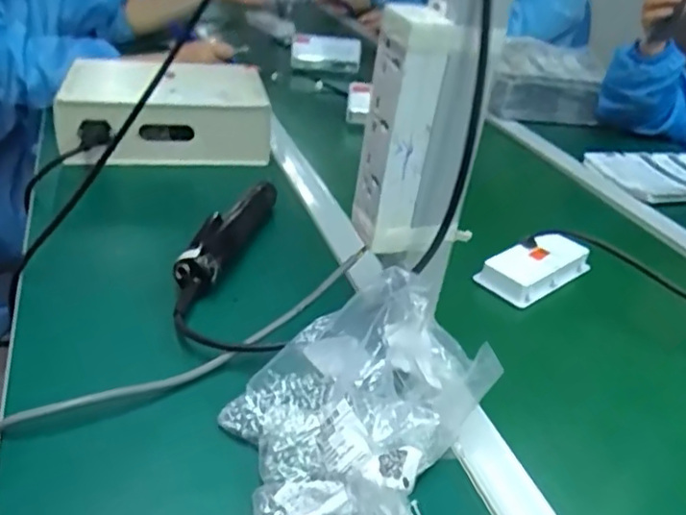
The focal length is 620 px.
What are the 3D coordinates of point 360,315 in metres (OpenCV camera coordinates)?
(0.014, 0.044, 0.471)

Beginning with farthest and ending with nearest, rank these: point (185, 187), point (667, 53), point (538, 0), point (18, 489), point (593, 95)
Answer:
point (538, 0) → point (593, 95) → point (667, 53) → point (185, 187) → point (18, 489)

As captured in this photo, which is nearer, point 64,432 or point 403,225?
point 64,432

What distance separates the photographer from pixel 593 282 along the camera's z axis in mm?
718

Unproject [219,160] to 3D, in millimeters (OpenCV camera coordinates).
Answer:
(-168, -131, 840)

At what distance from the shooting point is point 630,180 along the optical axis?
0.942 metres

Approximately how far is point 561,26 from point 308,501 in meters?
1.601

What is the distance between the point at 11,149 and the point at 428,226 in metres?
0.861

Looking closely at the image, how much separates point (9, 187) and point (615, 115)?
1112mm

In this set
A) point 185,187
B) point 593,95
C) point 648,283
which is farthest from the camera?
point 593,95

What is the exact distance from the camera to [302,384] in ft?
1.517

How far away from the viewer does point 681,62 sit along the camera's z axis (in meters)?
1.014

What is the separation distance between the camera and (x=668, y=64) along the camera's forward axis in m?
1.014

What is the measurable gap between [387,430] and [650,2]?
80.9cm

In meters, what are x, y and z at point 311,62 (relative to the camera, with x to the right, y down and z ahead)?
(-0.068, -0.421, 1.339)

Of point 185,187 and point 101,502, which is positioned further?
point 185,187

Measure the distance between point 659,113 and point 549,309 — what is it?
57.8 centimetres

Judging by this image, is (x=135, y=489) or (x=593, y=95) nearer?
(x=135, y=489)

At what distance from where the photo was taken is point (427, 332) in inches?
18.79

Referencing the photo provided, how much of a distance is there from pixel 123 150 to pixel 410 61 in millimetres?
516

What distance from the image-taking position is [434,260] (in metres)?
0.480

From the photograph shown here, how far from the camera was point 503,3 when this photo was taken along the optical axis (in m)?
0.400

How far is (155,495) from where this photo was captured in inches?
18.20
